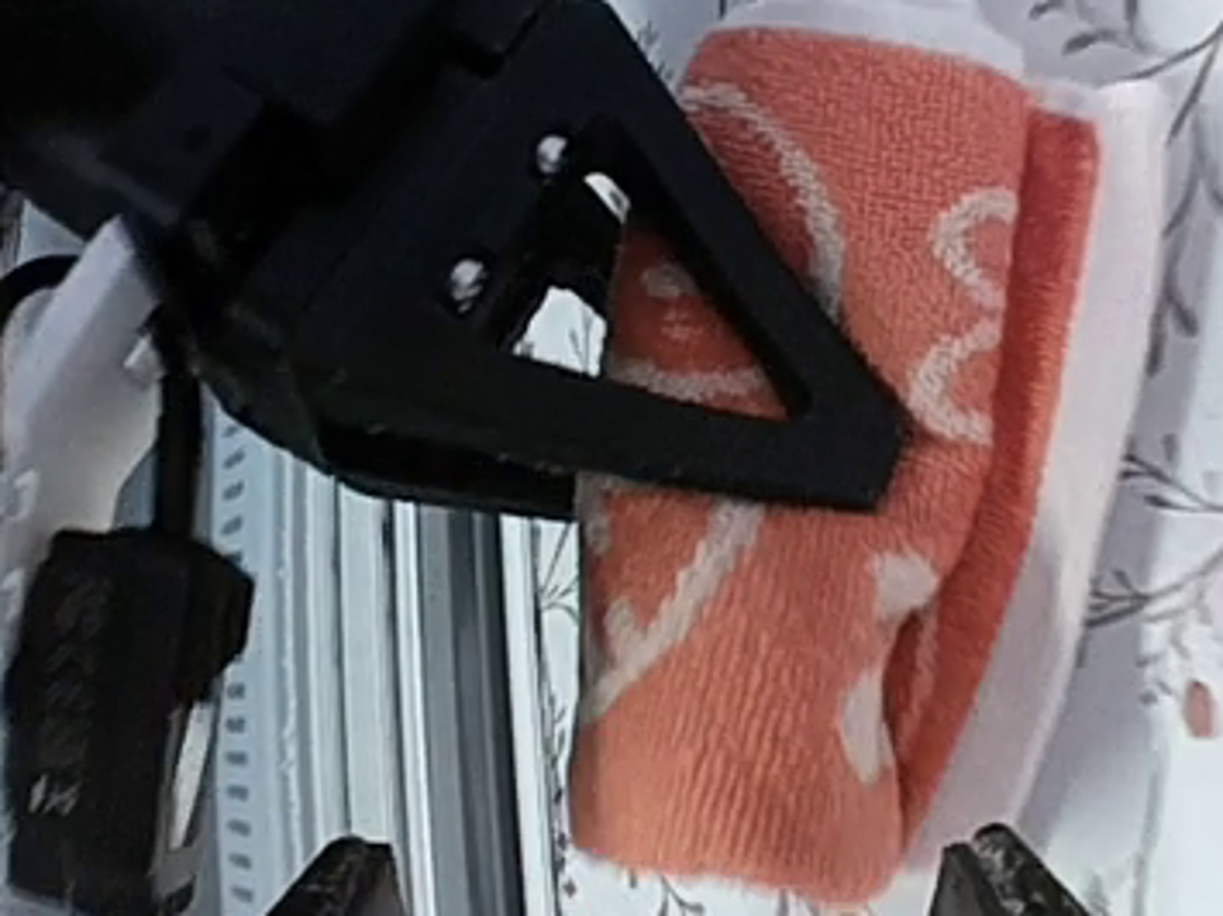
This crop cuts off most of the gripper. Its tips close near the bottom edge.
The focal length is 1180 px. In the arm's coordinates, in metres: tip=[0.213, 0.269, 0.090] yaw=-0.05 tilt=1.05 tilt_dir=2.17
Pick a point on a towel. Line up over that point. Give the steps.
Towel: pixel (821, 693)
Where the gripper would land: (1106, 774)
Error right in the image ≈ -0.018 m
Error up in the image ≈ 0.016 m
Image right, in the arm's axes = (cos(yaw), sin(yaw)) = (cos(-0.05), sin(-0.05)) = (0.999, -0.050)
Image up, in the arm's axes = (-sin(yaw), cos(yaw)) = (0.050, 0.999)
Move = error right × image right + error up × image up = -0.018 × (0.999, -0.050) + 0.016 × (0.050, 0.999) = (-0.017, 0.017) m
New position = tip + move = (0.213, 0.269) + (-0.017, 0.017) = (0.196, 0.286) m
Length of the move = √((-0.017)² + 0.017²) = 0.024 m
Lined up before the move (within 0.02 m)? 0.024 ≥ 0.02, so no
